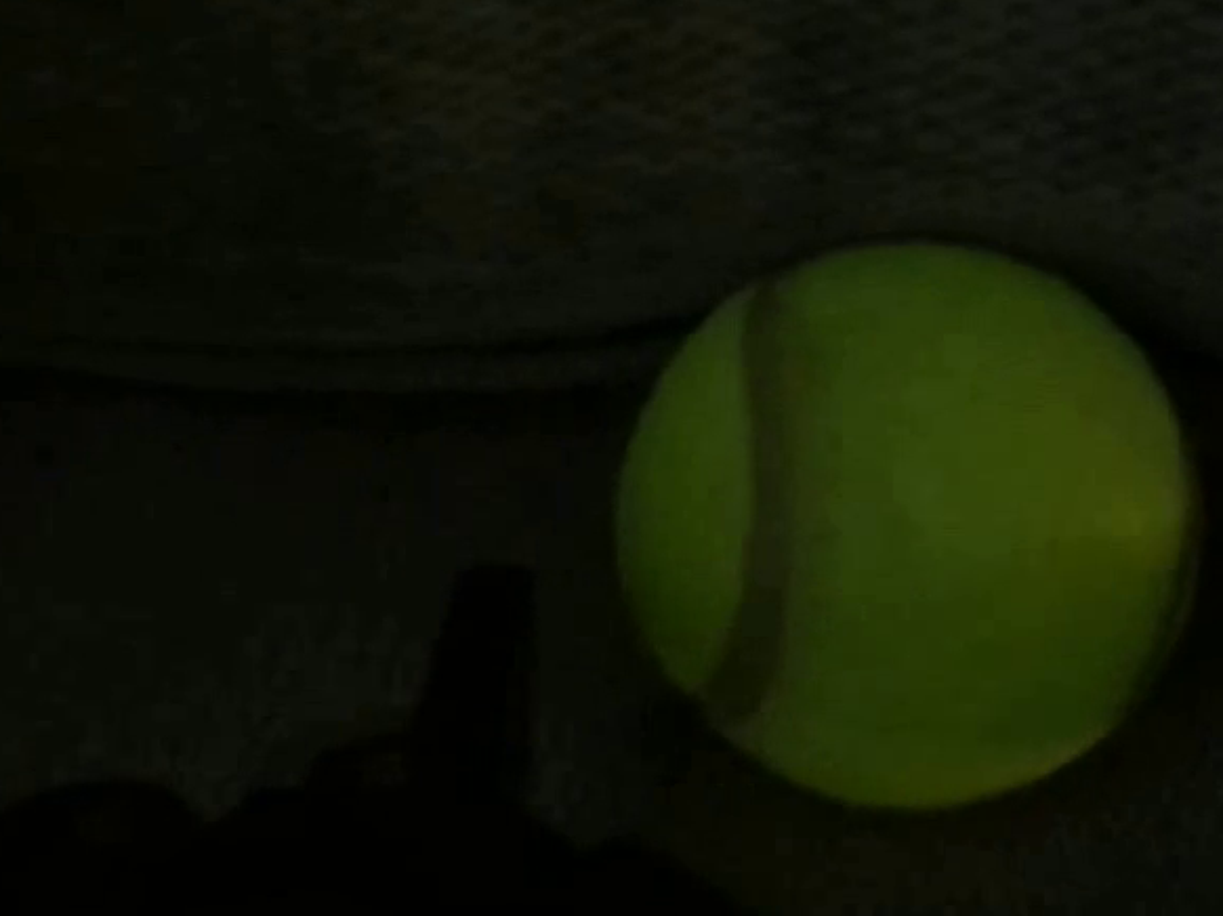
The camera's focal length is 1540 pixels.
Can you tell how far the tennis ball is from the camera (cm)?
=> 14.5 centimeters
From this photo, how wide is the tennis ball (cm)?
=> 5.8 centimeters
